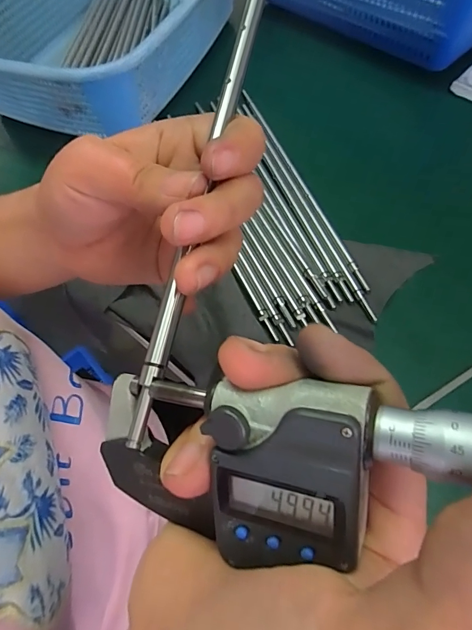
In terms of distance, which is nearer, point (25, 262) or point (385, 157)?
point (25, 262)

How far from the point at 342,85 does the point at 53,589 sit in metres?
0.55

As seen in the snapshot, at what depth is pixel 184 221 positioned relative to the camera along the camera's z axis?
13.6 centimetres

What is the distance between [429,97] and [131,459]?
0.48 metres

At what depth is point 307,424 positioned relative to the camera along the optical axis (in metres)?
0.10

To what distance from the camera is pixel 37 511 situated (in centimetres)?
19.1

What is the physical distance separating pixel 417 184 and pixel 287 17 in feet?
0.89

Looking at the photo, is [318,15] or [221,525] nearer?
[221,525]

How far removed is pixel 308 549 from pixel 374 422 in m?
0.04

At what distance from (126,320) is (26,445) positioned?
0.13 m

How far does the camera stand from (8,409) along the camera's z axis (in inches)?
7.72

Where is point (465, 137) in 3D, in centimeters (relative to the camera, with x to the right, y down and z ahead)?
(24.6, -18.9, 43.7)

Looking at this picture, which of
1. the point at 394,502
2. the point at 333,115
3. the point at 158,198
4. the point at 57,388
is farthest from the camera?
the point at 333,115

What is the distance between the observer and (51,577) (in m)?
0.18

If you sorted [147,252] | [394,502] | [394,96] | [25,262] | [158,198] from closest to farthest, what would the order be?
[394,502], [158,198], [147,252], [25,262], [394,96]

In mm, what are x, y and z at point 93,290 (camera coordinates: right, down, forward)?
(-113, -20, 326)

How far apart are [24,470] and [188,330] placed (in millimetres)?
136

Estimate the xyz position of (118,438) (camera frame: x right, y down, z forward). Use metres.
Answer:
(-0.042, 0.044, 0.147)

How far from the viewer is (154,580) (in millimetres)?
123

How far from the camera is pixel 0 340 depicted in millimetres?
208

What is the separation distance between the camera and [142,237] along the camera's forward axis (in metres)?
0.19

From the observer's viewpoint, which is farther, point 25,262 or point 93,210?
point 25,262

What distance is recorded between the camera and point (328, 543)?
106mm
